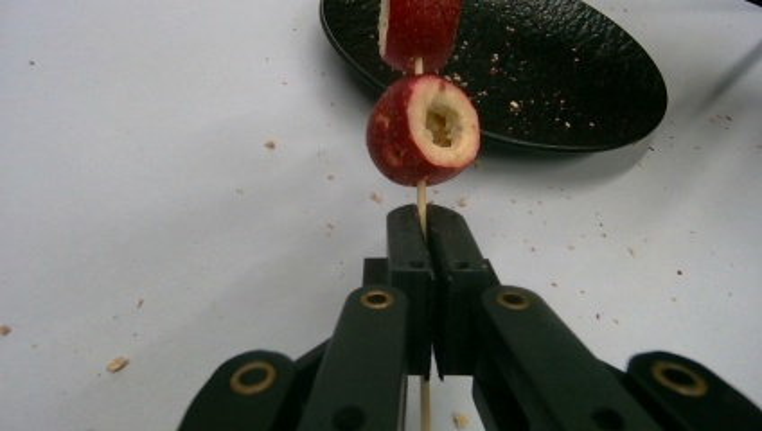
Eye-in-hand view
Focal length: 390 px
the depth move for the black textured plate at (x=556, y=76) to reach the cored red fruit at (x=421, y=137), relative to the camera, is closer
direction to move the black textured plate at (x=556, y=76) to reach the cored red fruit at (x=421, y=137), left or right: left
